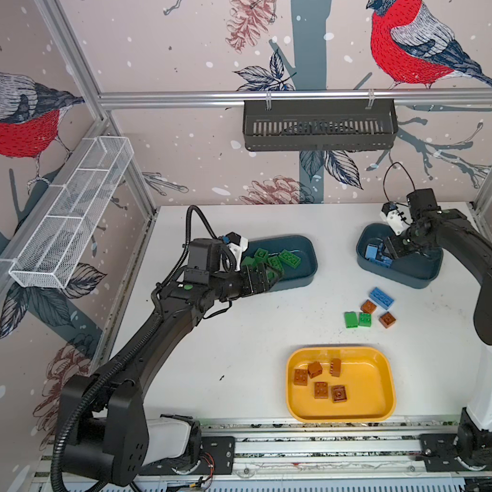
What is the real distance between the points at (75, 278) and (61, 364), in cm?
20.8
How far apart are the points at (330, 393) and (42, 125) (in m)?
0.91
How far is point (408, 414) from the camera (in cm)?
80.7
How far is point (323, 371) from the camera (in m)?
0.85
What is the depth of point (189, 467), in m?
0.70
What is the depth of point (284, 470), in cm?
73.1
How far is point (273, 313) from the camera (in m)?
0.99
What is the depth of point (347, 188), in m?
1.25
